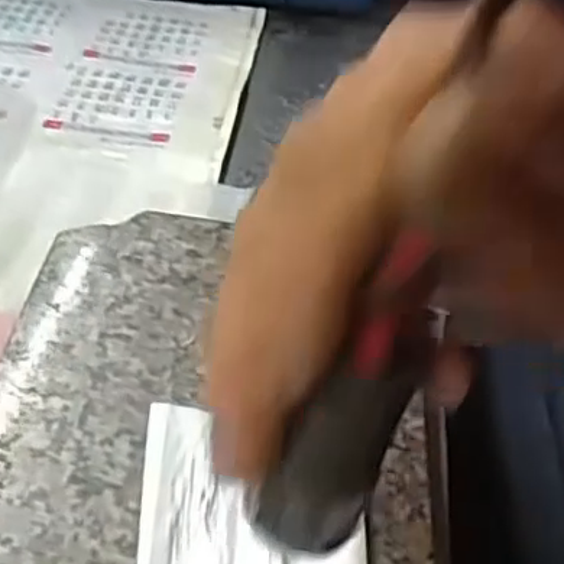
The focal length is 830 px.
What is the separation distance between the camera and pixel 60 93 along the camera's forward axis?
42.4cm

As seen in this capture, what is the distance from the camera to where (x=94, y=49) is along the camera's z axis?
465 millimetres

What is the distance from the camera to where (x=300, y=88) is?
0.453 metres

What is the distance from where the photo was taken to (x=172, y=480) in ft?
0.712

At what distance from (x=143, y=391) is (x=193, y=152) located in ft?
0.570

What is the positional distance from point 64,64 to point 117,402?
0.264 meters

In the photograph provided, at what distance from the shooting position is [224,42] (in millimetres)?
483

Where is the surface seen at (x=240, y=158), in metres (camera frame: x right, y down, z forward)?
(-0.021, -0.058, 0.398)

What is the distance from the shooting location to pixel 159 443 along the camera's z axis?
223 mm

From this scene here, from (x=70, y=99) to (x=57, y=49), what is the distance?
0.183 ft

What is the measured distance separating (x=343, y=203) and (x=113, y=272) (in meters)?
0.171

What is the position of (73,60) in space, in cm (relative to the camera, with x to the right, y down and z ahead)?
(-11.5, -12.1, 45.0)

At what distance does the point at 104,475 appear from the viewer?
0.738 feet

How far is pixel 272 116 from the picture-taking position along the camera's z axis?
0.430 metres

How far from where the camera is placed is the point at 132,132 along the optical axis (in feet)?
1.331

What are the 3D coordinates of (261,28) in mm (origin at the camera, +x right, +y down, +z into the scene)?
(-14, -147, 492)

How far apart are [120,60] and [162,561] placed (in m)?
0.325
